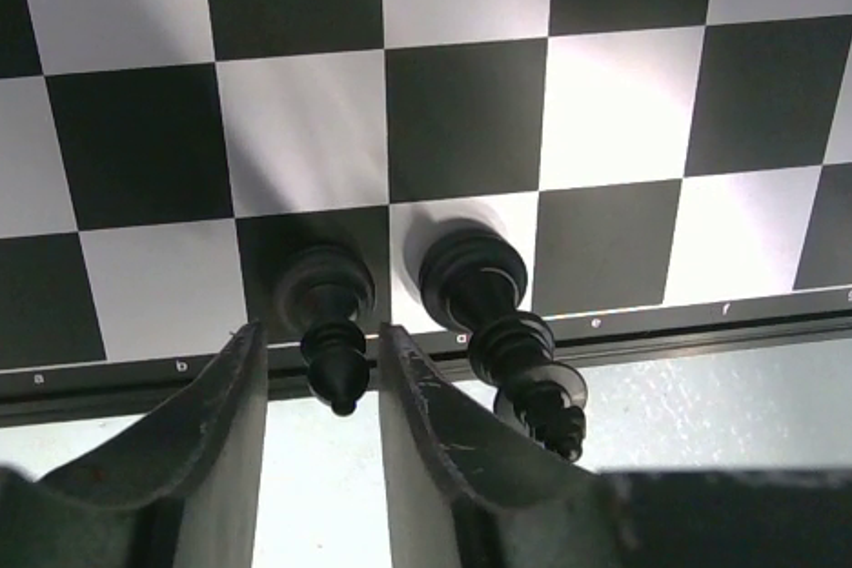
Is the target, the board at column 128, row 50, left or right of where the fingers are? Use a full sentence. To grasp the board, the jaws have to slide left.
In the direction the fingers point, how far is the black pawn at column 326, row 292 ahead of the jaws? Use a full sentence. Ignoring sideways offset, the black pawn at column 326, row 292 is ahead of the fingertips along the tool axis by 0.4 inches.
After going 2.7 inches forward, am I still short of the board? no
